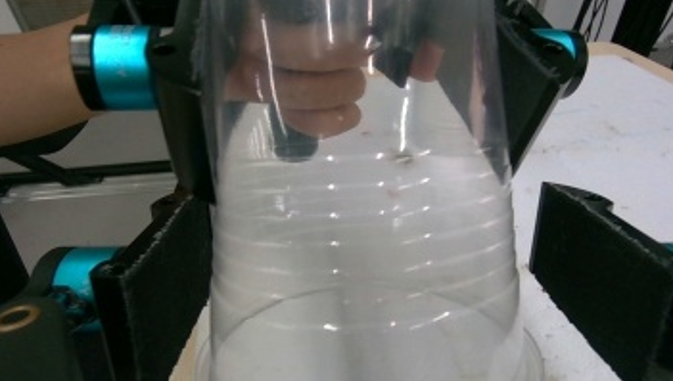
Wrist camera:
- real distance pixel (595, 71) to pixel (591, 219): 0.518 m.
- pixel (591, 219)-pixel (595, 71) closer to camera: Pixel (591, 219).
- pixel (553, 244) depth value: 0.093 m.
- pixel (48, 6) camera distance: 1.816 m.
